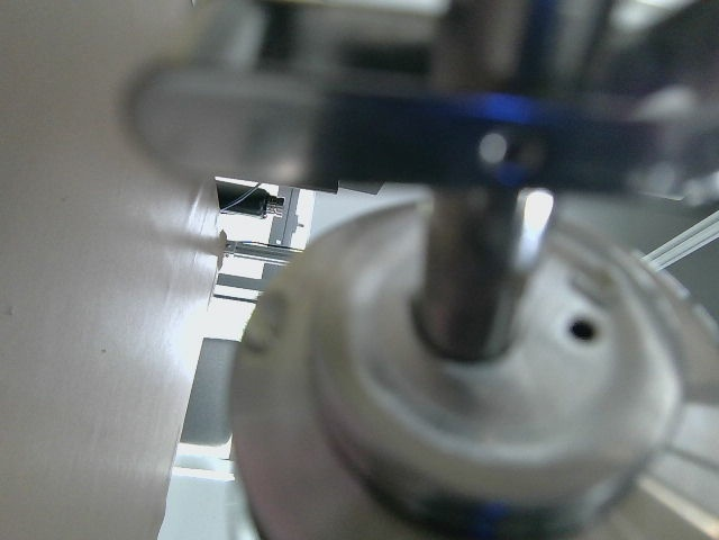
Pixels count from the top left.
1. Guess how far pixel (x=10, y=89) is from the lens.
Close to 30.3cm.
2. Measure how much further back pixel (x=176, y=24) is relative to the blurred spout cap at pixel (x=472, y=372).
By about 47.3cm.
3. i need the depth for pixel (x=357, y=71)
Maybe 7.5cm.
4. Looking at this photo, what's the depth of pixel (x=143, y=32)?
Somewhere near 50.0cm.
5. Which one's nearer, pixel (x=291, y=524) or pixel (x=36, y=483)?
Looks like pixel (x=291, y=524).
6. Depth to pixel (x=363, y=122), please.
It's about 6.9cm away.
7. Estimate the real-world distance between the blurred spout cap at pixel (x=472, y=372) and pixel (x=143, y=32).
Around 51.2cm, point to point.
